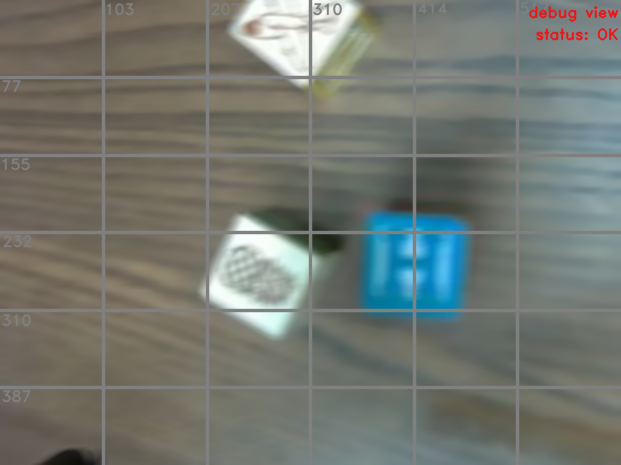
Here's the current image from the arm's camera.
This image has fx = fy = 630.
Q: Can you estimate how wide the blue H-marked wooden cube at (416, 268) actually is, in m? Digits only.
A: 0.031
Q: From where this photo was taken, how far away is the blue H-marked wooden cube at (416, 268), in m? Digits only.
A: 0.190
